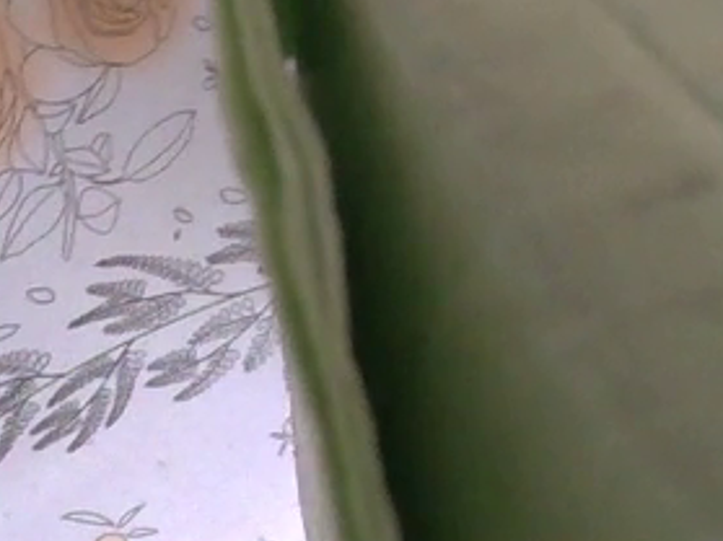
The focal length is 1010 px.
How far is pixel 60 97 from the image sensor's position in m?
0.20

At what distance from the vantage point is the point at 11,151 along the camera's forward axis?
0.19m

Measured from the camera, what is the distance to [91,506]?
0.697 feet

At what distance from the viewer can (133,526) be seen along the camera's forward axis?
0.719 feet

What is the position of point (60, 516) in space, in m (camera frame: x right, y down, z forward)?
(-0.063, 0.051, 0.208)

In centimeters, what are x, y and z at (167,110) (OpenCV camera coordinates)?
(-4.0, -3.3, 21.3)

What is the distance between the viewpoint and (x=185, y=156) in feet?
0.71

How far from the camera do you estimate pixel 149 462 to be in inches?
8.64

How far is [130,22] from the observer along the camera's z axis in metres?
0.21

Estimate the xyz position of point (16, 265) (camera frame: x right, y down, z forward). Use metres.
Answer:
(-0.067, -0.001, 0.197)

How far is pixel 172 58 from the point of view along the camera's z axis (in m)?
0.21

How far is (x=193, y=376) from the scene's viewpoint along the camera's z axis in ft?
0.73
